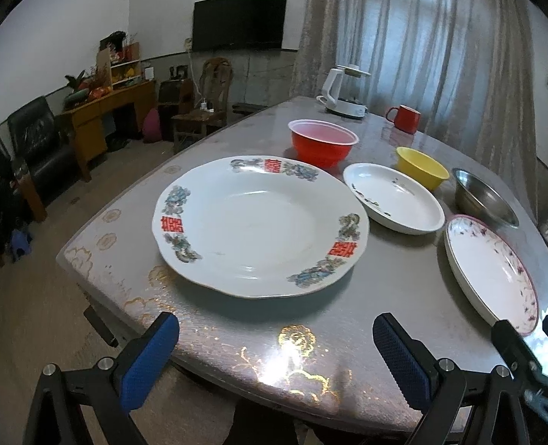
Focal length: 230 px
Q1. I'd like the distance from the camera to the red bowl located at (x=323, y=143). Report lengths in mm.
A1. The depth is 318 millimeters.

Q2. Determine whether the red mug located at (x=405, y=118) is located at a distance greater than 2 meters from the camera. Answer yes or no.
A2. No

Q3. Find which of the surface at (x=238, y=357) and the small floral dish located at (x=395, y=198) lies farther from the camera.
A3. The more distant is the small floral dish located at (x=395, y=198).

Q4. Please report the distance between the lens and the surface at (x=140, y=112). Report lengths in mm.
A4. 2234 millimeters, roughly.

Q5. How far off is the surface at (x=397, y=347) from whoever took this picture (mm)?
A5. Around 75 millimeters.

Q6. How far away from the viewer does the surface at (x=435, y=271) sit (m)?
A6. Somewhere near 0.215 meters.

